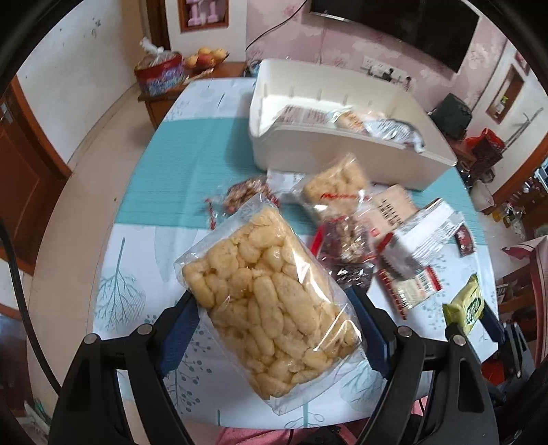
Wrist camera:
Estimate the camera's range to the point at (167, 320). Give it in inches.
2.9 in
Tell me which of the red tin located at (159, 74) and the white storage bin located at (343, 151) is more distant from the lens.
the red tin
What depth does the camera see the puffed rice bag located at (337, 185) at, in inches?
8.9 in
